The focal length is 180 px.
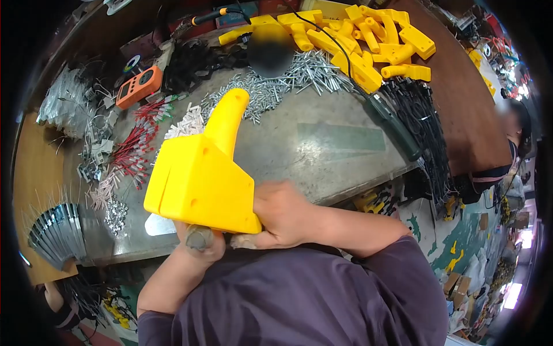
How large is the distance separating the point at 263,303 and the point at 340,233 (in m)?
0.143

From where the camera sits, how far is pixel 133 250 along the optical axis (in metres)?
0.266

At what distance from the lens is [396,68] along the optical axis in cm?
31.9

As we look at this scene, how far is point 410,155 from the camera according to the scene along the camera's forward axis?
336 millimetres

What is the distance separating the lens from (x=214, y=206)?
0.130m

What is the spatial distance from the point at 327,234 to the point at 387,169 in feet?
0.746

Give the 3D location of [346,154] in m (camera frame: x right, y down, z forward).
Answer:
(0.133, -0.051, 0.336)

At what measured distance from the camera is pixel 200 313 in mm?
159

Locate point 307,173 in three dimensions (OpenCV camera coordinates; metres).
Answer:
(0.051, -0.013, 0.320)

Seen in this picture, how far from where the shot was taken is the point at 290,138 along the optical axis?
326 millimetres

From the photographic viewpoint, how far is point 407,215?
1.216 m

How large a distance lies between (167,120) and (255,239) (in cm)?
31.2

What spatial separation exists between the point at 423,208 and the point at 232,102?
1.802m

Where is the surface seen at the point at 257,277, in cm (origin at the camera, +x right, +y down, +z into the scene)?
(-3.0, 12.8, 20.8)

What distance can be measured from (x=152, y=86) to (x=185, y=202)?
34.1cm

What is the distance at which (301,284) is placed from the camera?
187 mm

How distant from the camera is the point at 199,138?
0.104 metres
